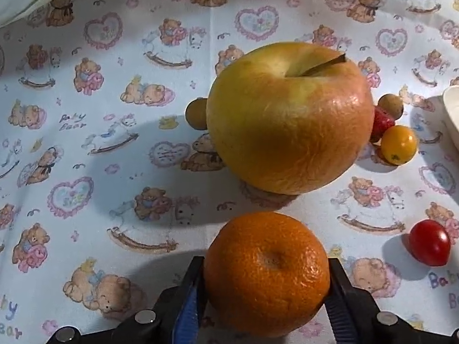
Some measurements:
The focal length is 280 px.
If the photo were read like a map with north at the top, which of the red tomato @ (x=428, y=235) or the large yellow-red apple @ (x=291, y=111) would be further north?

the large yellow-red apple

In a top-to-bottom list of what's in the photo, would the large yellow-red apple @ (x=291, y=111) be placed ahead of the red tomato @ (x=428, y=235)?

yes

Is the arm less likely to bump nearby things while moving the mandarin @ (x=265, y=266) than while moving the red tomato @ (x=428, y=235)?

no

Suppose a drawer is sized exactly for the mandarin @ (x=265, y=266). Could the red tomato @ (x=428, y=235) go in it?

yes

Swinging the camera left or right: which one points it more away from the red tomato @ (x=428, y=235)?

left

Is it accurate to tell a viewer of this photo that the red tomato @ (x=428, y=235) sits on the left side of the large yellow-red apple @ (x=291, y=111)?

no

